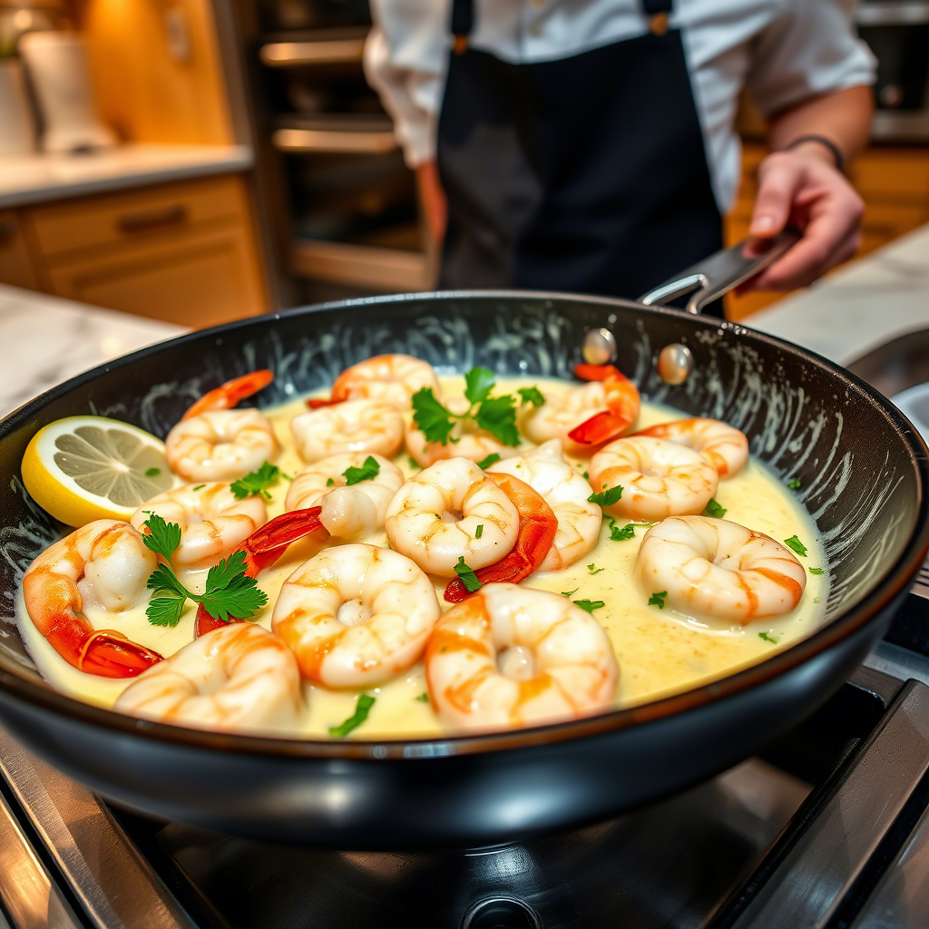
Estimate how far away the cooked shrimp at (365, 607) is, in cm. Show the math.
Edges: (272, 615), (440, 615)
True size ≈ 5.0 cm
Size in pixels = 440 - 272 = 168 px
Focal length ≈ 1010 px
Depth = focal length · true size / size in pixels = 1010 · 5.0 / 168 = 30.1 cm
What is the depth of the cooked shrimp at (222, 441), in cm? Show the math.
Edges: (166, 449), (278, 443)
True size ≈ 4.8 cm
Size in pixels = √((278 - 166)² + (449 - 443)²) = 112 px
Depth = focal length · true size / size in pixels = 1010 · 4.8 / 112 = 43.3 cm
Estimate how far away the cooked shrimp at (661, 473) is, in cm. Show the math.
Edges: (587, 469), (717, 486)
True size ≈ 5.0 cm
Size in pixels = √((717 - 587)² + (486 - 469)²) = 131 px
Depth = focal length · true size / size in pixels = 1010 · 5.0 / 131 = 38.5 cm
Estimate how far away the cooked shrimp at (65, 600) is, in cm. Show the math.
Edges: (101, 519), (101, 676)
True size ≈ 5.3 cm
Size in pixels = 676 - 519 = 157 px
Depth = focal length · true size / size in pixels = 1010 · 5.3 / 157 = 34.1 cm
